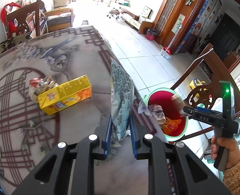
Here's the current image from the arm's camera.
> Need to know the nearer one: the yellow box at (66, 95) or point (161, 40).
The yellow box at (66, 95).
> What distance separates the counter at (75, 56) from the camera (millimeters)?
346 mm.
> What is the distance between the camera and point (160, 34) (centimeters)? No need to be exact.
196 cm.
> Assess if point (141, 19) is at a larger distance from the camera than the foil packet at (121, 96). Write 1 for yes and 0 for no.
1
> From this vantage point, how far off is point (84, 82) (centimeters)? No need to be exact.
23 cm.
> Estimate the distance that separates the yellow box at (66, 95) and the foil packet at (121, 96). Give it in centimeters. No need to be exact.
15 cm.
